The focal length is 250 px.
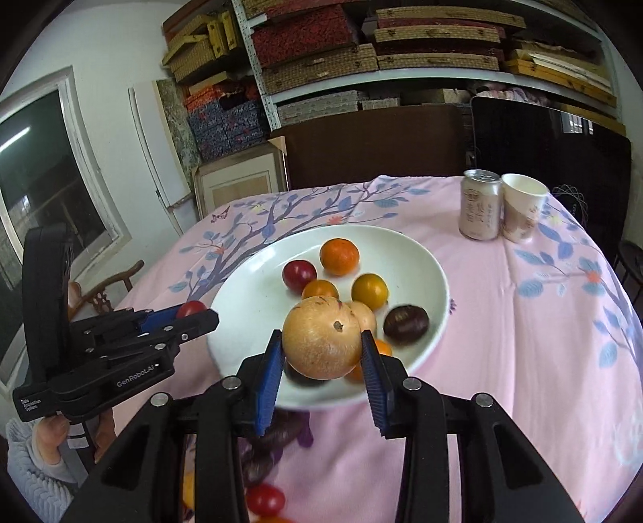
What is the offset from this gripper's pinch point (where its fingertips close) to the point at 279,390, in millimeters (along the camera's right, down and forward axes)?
(-38, 61, 62)

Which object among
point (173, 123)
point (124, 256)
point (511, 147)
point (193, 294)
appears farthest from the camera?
point (173, 123)

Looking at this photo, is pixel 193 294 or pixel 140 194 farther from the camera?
pixel 140 194

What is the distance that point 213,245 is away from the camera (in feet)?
1.585

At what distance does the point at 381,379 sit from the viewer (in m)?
0.081

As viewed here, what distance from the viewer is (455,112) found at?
748 millimetres

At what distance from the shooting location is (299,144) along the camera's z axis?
1.063 m

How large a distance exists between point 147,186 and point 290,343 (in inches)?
57.96

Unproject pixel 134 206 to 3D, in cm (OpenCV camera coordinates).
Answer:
(-102.9, -37.2, 102.6)

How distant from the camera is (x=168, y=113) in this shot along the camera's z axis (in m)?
1.047

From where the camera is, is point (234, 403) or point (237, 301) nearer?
point (234, 403)

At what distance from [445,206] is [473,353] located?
0.935 ft

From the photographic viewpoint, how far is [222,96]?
111.2cm

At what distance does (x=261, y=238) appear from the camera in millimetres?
436

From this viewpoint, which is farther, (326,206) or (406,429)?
(326,206)

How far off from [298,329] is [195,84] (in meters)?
1.710

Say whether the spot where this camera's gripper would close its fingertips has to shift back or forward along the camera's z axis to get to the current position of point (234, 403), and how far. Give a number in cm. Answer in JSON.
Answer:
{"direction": "back", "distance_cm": 6.0}

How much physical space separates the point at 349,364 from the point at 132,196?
145.4 cm

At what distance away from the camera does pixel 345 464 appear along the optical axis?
145 mm

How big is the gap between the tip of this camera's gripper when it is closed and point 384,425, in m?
0.066

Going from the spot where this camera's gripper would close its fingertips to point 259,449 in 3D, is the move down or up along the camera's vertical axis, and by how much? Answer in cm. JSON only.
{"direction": "down", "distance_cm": 9.2}

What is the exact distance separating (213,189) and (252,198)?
831 millimetres

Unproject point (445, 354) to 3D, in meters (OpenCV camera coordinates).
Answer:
(0.110, 0.072, 0.196)

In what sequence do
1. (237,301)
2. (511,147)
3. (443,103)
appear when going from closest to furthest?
(237,301) → (511,147) → (443,103)

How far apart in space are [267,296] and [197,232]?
0.372 metres

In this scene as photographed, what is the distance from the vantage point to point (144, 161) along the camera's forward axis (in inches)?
40.11

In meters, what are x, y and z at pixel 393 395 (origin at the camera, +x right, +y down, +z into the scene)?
(0.023, 0.040, 0.073)
